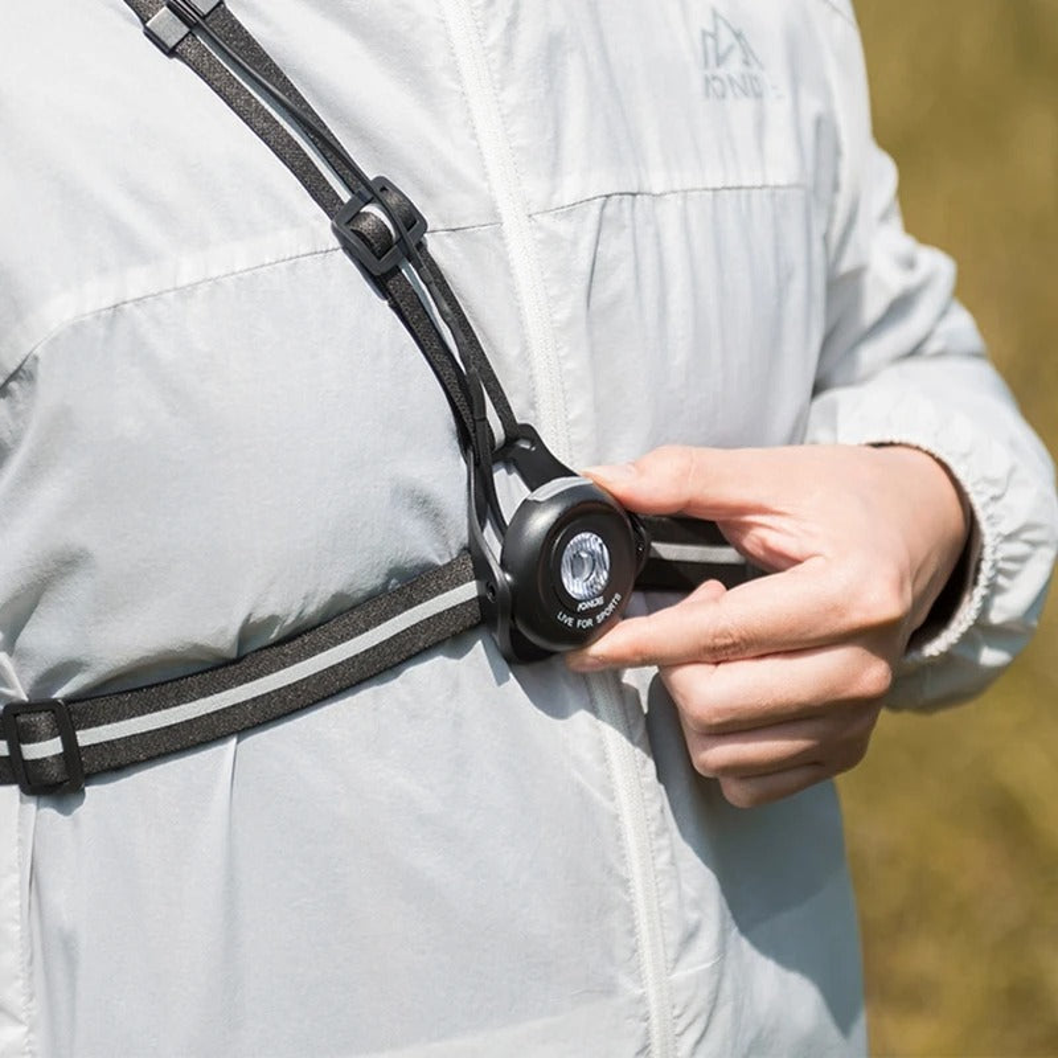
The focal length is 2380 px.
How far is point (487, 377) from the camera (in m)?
0.675
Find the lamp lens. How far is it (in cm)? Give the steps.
Pixel: (585, 566)
Edges: (582, 601), (589, 533)
Span in the image = √((589 - 582)² + (601 - 533)²) = 68 px
True span ≈ 1.9 cm
Depth = focal length × true span / span in the image = 2380 × 1.9 / 68 = 66.5 cm
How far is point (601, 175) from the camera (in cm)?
70.4
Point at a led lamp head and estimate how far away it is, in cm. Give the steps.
Pixel: (552, 553)
Edges: (523, 423), (570, 648)
Span in the image = √((570 - 523)² + (648 - 423)²) = 230 px
True span ≈ 6.5 cm
Depth = focal length × true span / span in the image = 2380 × 6.5 / 230 = 67.3 cm
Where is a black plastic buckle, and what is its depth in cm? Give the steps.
Pixel: (397, 242)
Edges: (355, 258), (405, 195)
Span in the image = √((405 - 355)² + (258 - 195)²) = 80 px
True span ≈ 2.2 cm
Depth = focal length × true span / span in the image = 2380 × 2.2 / 80 = 65.5 cm
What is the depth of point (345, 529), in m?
0.660
